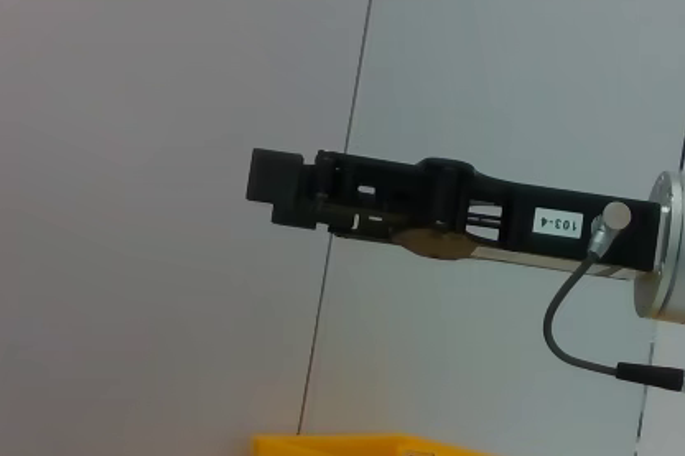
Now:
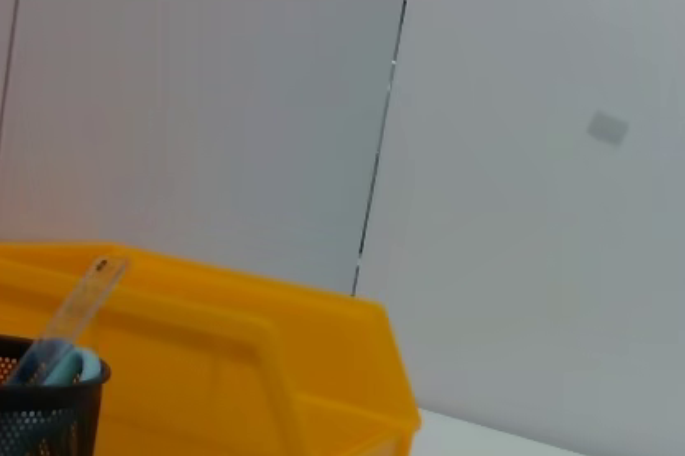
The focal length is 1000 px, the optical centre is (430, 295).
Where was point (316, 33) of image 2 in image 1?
hidden
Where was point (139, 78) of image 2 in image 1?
[434, 281]
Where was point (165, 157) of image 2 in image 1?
[455, 352]
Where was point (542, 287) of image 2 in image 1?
out of view
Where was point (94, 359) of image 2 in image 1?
out of view
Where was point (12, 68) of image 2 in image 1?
[329, 278]
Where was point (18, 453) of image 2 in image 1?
out of view
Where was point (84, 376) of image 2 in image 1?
out of view
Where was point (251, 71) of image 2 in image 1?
[534, 270]
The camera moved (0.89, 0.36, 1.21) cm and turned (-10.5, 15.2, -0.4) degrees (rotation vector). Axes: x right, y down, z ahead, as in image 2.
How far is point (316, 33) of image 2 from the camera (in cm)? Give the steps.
In image 1: hidden, so can't triangulate
Depth by eye ≈ 78.1 cm
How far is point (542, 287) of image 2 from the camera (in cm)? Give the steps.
In image 1: out of view, so can't triangulate
Depth by eye ≈ 85.1 cm
